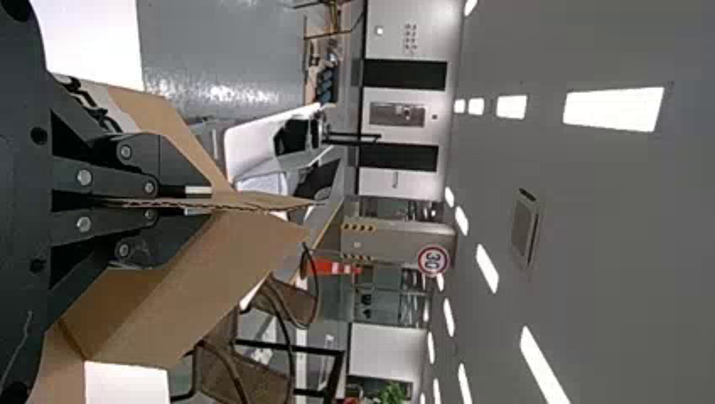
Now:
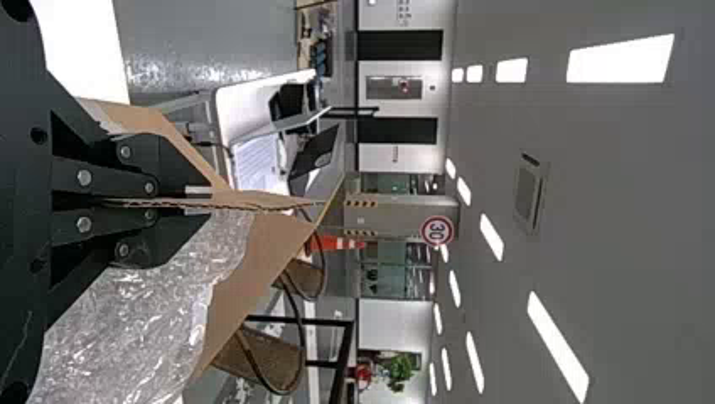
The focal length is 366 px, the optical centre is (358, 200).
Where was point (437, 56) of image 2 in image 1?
[441, 87]
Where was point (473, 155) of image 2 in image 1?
[472, 185]
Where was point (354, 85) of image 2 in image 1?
[359, 111]
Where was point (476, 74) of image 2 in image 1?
[477, 107]
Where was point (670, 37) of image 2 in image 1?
[660, 90]
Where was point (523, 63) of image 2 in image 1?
[523, 100]
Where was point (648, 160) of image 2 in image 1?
[639, 205]
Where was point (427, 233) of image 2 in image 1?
[423, 262]
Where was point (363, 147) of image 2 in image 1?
[364, 171]
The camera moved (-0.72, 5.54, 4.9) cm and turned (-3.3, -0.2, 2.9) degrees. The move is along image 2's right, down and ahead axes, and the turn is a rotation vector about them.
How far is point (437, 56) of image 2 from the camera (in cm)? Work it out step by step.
Match in image 1: (441, 87)
Lens distortion: small
Without the rotation = (441, 87) rotated by (3.3, 0.2, -2.9) degrees = (438, 59)
Parallax in y = 59 - 56 = 3 px, too small to triangulate
Depth ≈ 960.5 cm
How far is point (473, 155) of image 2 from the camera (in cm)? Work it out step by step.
Match in image 1: (472, 185)
Lens distortion: small
Without the rotation = (472, 185) rotated by (3.3, 0.2, -2.9) degrees = (472, 158)
Parallax in y = 158 - 155 = 3 px, too small to triangulate
Depth ≈ 678.4 cm
